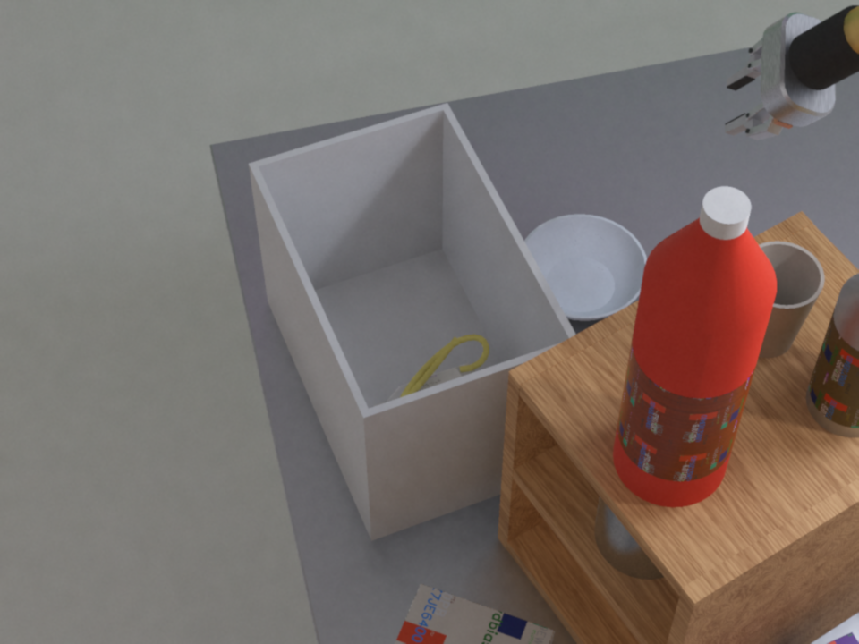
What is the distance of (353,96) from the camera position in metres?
2.771

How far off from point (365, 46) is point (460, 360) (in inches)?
49.40

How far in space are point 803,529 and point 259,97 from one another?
1689mm

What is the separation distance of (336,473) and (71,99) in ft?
4.429

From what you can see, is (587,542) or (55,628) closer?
(587,542)

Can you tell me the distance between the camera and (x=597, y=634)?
1511mm

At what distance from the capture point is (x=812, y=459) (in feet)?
4.273

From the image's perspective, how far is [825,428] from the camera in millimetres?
1317

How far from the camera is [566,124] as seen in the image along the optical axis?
6.169ft

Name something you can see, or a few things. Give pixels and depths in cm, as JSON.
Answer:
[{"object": "bowl", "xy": [588, 264], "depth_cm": 176.3}]

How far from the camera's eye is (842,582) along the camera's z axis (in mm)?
1429

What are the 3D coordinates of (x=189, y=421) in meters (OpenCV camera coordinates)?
(-0.345, 0.143, 2.411)

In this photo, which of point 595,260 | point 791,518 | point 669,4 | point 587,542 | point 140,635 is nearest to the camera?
point 791,518

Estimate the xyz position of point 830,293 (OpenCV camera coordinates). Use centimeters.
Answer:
(33.3, -2.3, 139.3)

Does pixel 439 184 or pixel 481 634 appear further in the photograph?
pixel 439 184

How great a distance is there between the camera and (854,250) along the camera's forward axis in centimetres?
177.8

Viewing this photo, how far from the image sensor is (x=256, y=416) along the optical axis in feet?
7.926

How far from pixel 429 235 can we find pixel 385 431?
1.206 feet
